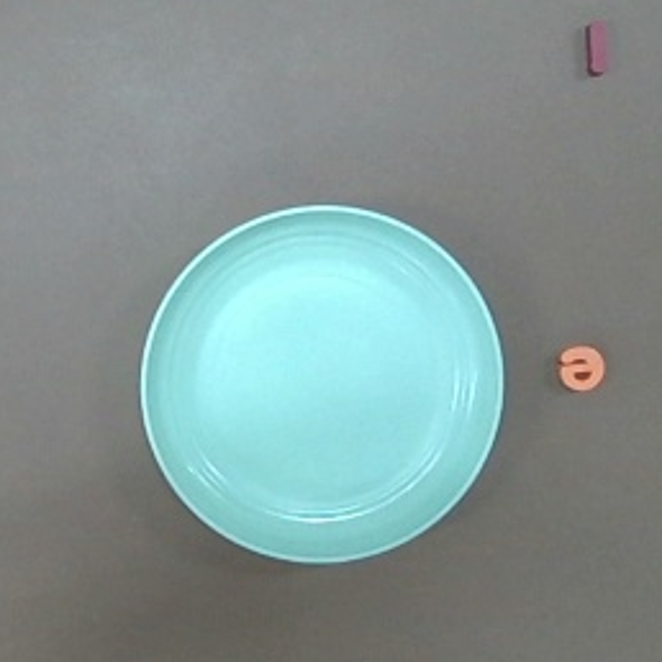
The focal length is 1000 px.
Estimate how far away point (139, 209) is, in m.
0.558
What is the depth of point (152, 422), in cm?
54.6
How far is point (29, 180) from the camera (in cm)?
55.6
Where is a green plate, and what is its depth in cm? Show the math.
Location: (324, 357)
Edge pixels: (194, 512), (450, 256)
Apparent span = √((450 - 194)² + (512 - 256)²) = 362 px
Actual span ≈ 19.8 cm
Depth = focal length · actual span / apparent span = 1000 · 19.8 / 362 = 54.7 cm
